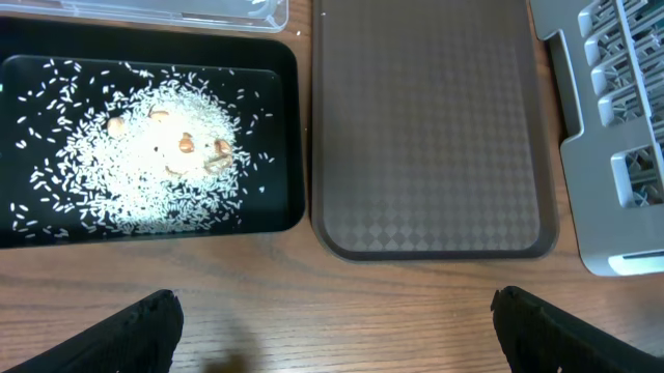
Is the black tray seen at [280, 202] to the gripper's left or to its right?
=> Left.
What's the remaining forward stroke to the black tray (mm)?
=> 221 millimeters.
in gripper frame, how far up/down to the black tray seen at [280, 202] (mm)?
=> 88 millimeters down.
